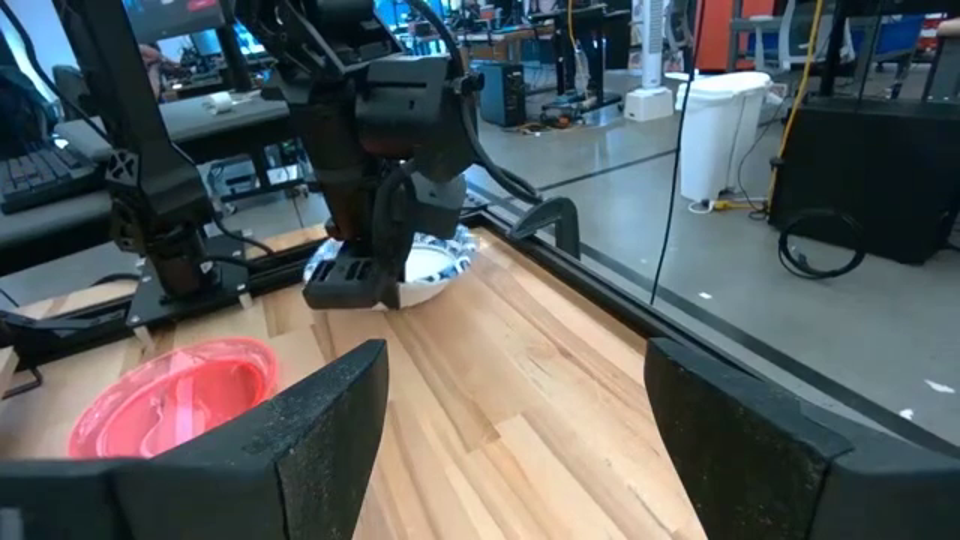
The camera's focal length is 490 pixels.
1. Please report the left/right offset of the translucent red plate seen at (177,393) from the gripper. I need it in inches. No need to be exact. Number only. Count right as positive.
-11
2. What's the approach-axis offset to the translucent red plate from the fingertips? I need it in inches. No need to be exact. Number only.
10
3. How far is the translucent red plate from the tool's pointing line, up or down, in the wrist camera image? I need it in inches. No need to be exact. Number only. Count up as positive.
-8
